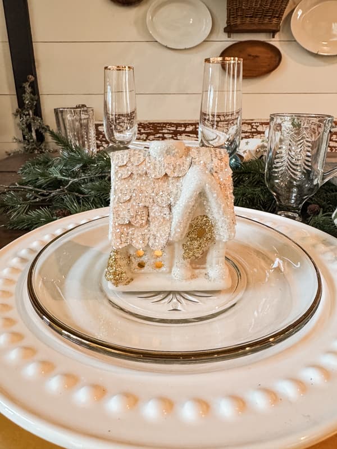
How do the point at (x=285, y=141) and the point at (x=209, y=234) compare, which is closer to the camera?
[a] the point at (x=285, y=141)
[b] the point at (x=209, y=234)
b
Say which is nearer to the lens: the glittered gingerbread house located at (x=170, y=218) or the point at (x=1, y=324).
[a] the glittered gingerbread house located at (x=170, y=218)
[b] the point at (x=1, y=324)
b
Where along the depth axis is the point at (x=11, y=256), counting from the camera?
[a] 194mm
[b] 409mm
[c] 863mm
b
